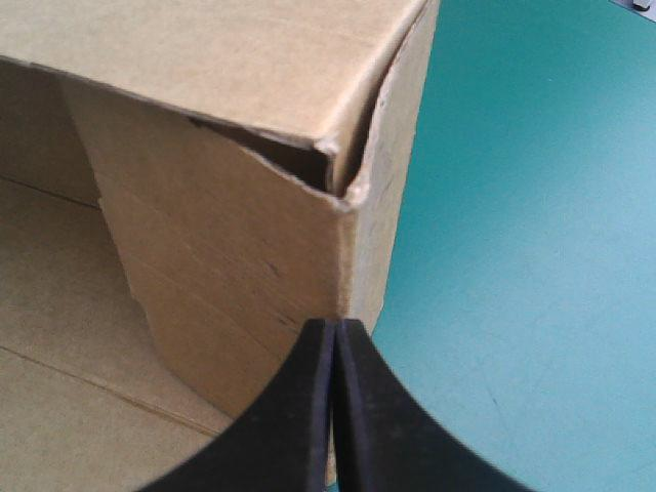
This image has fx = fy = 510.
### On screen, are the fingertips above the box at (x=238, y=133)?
no

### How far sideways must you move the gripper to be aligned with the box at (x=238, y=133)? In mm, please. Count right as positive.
-20

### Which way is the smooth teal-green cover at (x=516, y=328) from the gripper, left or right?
right

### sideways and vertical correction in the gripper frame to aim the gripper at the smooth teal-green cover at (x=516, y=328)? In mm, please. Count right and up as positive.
(100, -78)

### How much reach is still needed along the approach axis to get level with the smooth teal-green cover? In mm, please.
134

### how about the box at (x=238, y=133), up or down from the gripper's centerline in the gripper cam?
up

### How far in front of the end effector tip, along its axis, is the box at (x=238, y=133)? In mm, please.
5

